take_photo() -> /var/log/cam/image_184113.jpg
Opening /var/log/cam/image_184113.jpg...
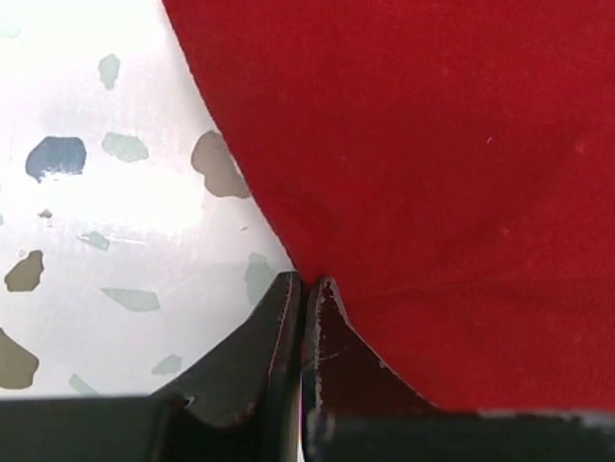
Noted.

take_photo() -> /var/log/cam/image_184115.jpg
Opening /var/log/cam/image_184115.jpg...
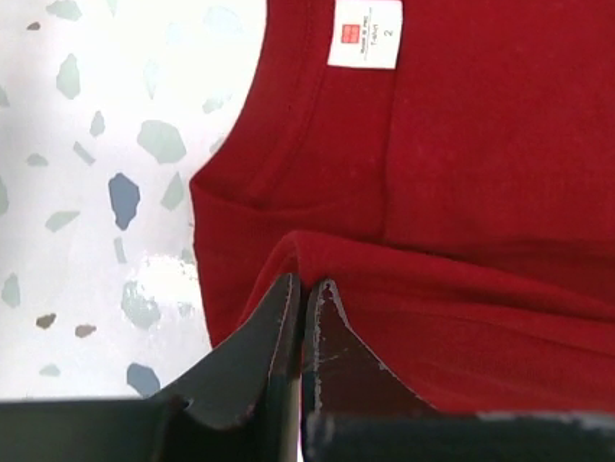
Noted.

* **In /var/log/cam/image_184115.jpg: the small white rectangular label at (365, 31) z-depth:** 20.1 cm
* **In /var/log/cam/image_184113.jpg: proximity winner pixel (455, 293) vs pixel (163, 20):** Pixel (163, 20)
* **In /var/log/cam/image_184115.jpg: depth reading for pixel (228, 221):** 21.4 cm
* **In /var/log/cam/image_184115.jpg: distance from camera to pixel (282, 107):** 20.9 cm
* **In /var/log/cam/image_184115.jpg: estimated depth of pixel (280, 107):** 20.9 cm
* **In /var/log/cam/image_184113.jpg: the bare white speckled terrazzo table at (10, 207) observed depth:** 14.7 cm
